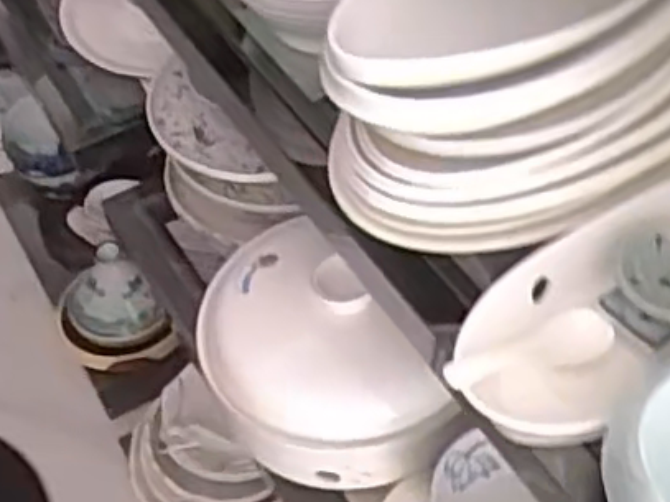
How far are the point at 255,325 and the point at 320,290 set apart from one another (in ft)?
0.25

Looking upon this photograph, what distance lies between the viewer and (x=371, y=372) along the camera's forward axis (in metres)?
0.95

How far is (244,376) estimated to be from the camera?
985 mm

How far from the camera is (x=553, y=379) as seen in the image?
2.120 feet

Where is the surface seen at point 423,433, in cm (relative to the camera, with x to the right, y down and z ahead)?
(8.3, 16.8, 92.8)

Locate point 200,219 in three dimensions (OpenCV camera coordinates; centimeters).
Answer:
(-15.8, -3.7, 120.9)

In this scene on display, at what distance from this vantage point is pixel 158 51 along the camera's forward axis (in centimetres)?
142.8

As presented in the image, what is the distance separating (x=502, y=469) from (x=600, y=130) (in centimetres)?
38.7

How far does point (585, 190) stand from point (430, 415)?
0.31 metres

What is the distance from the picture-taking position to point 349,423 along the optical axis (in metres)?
0.94

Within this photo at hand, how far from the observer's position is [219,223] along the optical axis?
3.911 ft

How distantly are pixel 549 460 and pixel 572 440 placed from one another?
0.02 m

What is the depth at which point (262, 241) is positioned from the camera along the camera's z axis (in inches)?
43.27

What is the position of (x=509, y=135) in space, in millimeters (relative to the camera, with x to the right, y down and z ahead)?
(116, -76, 662)

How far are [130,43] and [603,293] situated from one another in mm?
964

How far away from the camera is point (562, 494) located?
2.115 ft

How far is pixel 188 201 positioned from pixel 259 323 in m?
0.25

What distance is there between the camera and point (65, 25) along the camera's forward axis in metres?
1.56
